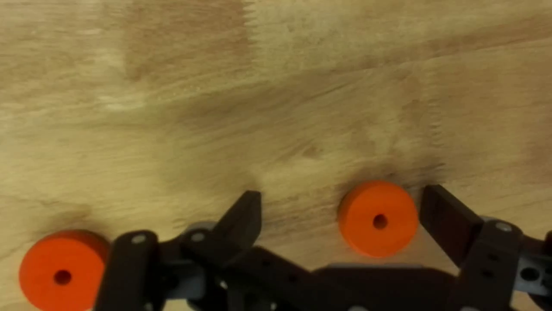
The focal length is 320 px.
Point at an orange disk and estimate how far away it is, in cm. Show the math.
Location: (378, 213)
Endpoints: (347, 241), (409, 195)
Apparent size = sqrt((409 - 347)^2 + (241 - 195)^2) = 77 px
Actual size ≈ 3.6 cm
Depth = focal length * actual size / apparent size = 320 * 3.6 / 77 = 15.0 cm
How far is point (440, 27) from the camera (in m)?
0.150
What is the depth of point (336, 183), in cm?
15.4
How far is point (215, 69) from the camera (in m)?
0.140
